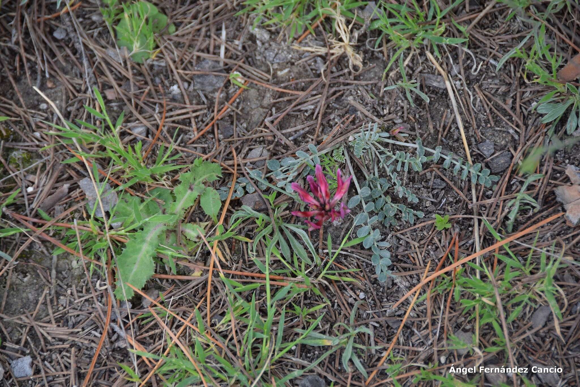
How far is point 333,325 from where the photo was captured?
2.13 metres

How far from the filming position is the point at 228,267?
225 cm

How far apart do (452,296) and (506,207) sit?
608 millimetres

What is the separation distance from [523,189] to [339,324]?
1.30 m

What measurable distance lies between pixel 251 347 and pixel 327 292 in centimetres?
53

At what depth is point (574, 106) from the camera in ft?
7.07

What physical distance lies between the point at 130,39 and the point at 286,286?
1.96 meters

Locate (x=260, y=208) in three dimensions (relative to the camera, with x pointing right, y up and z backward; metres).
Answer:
(-0.18, -0.09, -2.29)

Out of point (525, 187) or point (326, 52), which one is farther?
point (326, 52)

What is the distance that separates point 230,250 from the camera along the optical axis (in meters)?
2.28

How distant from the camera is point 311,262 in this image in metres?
2.21

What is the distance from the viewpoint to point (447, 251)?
216 cm

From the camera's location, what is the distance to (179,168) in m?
2.36

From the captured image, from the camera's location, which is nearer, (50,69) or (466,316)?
(466,316)

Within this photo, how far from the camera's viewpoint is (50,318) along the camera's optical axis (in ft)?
7.41

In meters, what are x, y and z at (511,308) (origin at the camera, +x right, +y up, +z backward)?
(1.22, -0.63, -2.05)

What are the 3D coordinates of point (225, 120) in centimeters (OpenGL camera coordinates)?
(-44, 49, -249)

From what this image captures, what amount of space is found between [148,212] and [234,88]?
999 millimetres

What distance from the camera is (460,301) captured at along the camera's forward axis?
6.78ft

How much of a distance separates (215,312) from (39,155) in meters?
1.62

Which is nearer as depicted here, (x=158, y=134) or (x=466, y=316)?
(x=466, y=316)
